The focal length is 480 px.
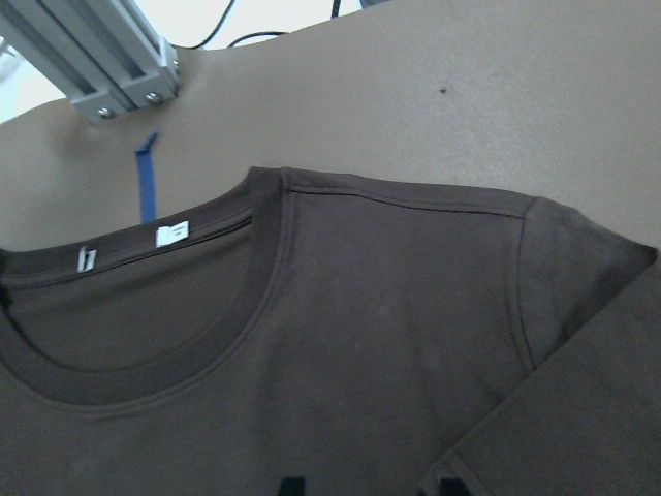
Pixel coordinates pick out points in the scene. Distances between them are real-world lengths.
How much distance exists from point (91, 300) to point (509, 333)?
0.740 ft

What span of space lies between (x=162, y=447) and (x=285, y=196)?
0.471ft

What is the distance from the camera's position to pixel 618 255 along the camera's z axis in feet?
0.735

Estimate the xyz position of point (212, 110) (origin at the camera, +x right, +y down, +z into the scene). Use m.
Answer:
(-0.076, -0.087, 0.303)

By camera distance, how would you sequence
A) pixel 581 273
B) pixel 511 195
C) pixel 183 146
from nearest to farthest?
pixel 581 273 → pixel 511 195 → pixel 183 146

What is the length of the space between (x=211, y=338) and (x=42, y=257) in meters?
0.125

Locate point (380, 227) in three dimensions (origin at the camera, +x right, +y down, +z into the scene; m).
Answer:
(0.026, -0.010, 0.253)

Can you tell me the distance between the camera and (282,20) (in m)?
0.460

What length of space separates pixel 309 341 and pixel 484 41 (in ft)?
0.663

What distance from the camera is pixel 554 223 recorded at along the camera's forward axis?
0.235 m

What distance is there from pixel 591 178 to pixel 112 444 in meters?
0.276

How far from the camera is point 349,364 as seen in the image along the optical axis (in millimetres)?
231

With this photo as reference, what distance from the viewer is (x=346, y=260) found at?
25.0 centimetres

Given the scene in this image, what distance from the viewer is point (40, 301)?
279 millimetres

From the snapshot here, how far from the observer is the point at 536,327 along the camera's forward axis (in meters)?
0.220

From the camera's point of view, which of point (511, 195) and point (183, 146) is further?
point (183, 146)

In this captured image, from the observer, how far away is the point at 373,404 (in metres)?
0.222

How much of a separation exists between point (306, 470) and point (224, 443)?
42mm

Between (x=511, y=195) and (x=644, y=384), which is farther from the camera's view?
(x=511, y=195)

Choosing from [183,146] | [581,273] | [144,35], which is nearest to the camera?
[581,273]

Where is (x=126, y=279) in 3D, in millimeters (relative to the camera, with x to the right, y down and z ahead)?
(-117, 19, 272)

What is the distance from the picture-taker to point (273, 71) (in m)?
0.306

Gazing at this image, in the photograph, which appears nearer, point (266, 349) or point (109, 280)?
point (266, 349)
